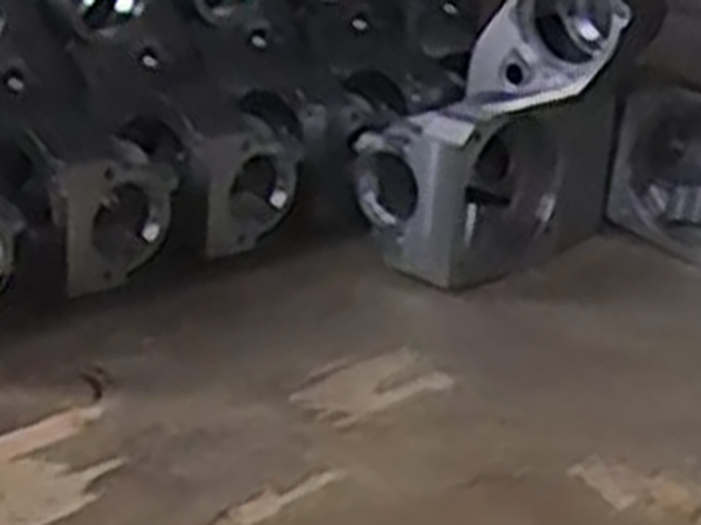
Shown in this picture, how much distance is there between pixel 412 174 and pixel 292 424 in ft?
1.133

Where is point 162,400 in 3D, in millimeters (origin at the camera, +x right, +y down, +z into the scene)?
(-153, 112, 1167)

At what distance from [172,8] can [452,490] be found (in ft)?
2.114

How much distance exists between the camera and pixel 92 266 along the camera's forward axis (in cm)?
129.1

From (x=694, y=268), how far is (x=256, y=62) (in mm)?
535

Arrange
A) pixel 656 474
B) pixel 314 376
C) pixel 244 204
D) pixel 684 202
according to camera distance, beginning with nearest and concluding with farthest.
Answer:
pixel 656 474 → pixel 314 376 → pixel 244 204 → pixel 684 202

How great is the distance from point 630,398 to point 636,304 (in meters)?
0.224

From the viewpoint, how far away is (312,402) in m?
1.193

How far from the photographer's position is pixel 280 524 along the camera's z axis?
102.4 cm

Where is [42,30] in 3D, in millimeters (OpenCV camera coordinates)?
(-295, -222, 1372)

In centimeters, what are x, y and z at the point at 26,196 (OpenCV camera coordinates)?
(-31.3, -6.4, 138.5)

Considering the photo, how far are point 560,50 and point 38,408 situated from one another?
2.208ft

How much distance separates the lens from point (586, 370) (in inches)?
50.87

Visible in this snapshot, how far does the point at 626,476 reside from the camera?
1116 millimetres

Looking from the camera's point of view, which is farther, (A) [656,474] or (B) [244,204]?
(B) [244,204]

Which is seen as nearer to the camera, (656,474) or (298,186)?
(656,474)

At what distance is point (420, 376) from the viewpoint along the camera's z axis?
126.3 cm

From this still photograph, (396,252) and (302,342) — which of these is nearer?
(302,342)

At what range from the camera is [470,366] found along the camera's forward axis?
130.1cm

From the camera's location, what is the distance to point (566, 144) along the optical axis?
4.812 feet

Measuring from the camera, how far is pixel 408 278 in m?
1.437

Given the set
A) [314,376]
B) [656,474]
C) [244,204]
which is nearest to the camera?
[656,474]

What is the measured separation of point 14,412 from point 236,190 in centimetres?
34.9
